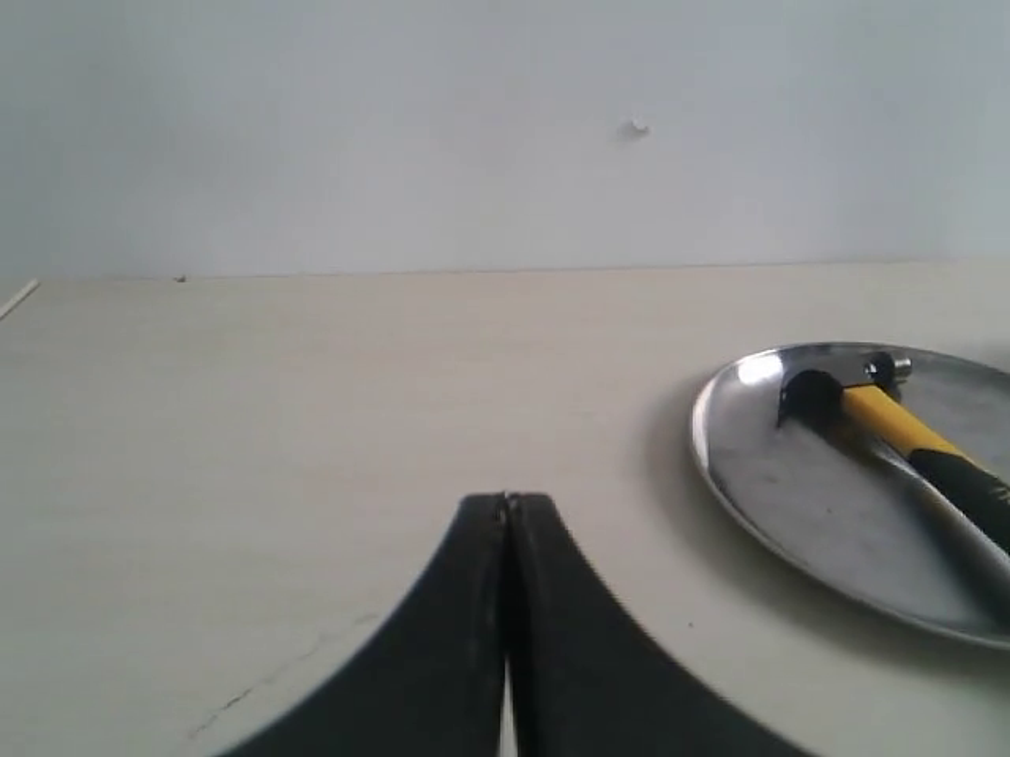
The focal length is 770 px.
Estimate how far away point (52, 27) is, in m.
0.577
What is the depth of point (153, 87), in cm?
60.3
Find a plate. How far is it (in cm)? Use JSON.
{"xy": [826, 497], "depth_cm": 42.6}
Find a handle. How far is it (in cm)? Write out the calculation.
Position in the image: (972, 489)
Edge pixels: (922, 475), (950, 443)
Size in the image = sqrt((950 - 922)^2 + (475 - 443)^2) = 43 px
Physical size: about 2.4 cm
Distance from the camera = focal length * physical size / size in the image = 770 * 2.4 / 43 = 43.0 cm
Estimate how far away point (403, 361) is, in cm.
56.0
